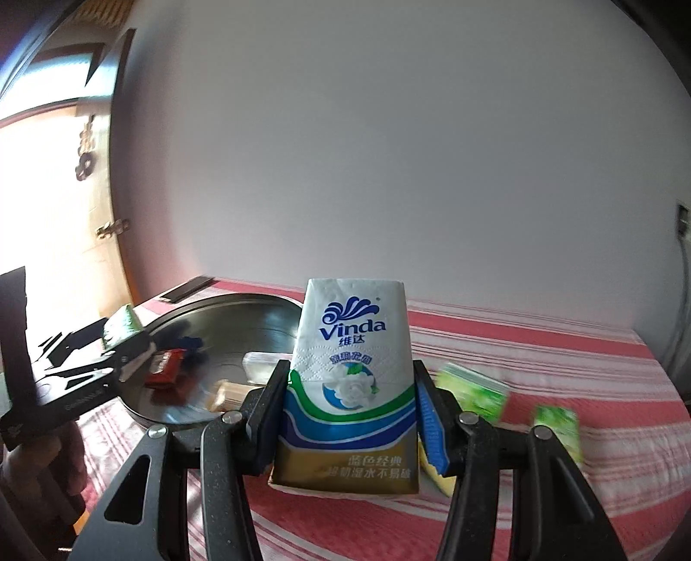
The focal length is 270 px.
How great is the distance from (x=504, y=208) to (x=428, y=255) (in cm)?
16.3

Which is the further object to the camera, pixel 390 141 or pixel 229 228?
pixel 229 228

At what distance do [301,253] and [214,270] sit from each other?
1.014 feet

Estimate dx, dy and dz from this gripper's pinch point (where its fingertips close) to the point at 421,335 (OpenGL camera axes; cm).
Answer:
(10.7, -2.0, -25.7)

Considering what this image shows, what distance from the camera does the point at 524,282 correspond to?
40.9 cm

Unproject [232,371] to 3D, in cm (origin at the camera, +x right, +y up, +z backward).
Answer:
(-14.7, -9.3, -30.5)

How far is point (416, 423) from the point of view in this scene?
88mm

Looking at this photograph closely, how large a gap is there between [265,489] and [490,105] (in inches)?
22.65

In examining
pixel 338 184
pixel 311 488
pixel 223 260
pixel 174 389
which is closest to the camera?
pixel 311 488

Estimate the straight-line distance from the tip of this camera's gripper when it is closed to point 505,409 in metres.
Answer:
0.218

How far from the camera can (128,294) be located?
78.2cm

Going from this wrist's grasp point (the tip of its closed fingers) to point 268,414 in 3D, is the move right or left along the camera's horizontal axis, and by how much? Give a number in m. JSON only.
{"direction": "left", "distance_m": 0.028}

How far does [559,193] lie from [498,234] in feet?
0.474

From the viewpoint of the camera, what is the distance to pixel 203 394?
261 millimetres

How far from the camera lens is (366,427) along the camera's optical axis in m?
0.087

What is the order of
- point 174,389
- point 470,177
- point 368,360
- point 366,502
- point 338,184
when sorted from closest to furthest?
point 368,360
point 366,502
point 174,389
point 470,177
point 338,184

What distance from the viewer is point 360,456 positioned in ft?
0.262

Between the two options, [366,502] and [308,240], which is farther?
[308,240]

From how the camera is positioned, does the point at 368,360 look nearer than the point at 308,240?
Yes

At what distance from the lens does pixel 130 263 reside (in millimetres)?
769

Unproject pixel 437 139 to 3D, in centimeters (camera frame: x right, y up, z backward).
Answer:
(14.6, 26.4, -37.0)

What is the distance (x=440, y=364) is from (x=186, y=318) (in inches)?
14.27

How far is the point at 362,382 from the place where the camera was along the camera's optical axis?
98 millimetres

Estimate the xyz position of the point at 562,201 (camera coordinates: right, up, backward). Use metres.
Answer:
(0.365, 0.166, -0.324)

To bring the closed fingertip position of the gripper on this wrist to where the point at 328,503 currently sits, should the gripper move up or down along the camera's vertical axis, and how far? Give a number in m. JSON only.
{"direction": "down", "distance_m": 0.121}

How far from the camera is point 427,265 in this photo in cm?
46.9

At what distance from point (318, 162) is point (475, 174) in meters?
0.286
